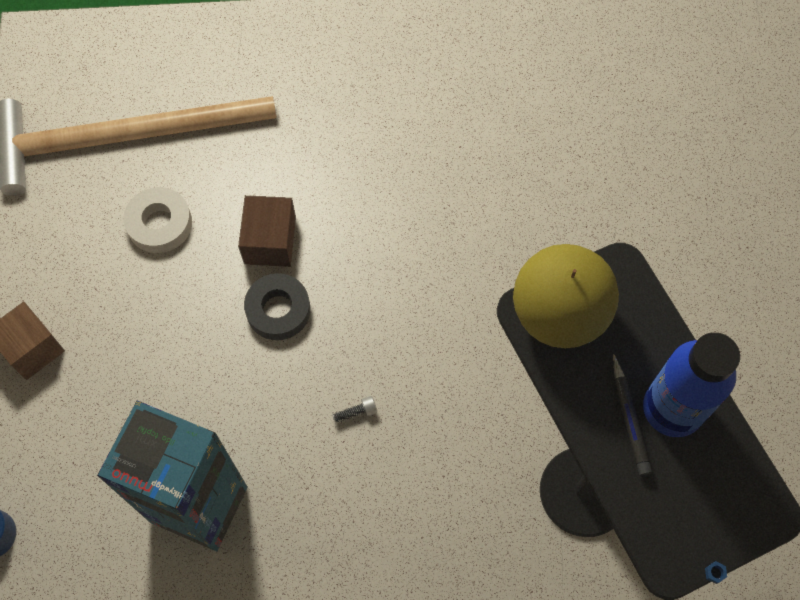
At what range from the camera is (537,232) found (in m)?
1.167

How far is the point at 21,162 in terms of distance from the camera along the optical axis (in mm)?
1180

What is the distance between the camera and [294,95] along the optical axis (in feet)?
4.053

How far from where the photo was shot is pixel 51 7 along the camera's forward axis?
2.363 metres

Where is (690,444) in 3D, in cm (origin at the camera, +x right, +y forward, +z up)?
(21.3, 78.6, -10.6)

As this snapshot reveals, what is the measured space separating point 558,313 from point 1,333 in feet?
1.964

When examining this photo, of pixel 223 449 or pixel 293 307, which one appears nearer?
pixel 223 449

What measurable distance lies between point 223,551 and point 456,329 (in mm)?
325

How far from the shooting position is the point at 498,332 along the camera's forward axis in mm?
1123

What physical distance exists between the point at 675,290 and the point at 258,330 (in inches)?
17.42

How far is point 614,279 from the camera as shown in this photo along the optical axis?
77.8cm

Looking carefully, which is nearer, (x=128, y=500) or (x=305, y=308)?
(x=128, y=500)

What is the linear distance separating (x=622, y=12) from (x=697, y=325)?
403 millimetres

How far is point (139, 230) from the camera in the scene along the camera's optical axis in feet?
3.765

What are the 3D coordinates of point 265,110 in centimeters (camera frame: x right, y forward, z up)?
(-15.1, 120.2, 21.2)

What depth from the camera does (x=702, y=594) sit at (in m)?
1.020

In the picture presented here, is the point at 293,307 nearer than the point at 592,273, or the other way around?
the point at 592,273
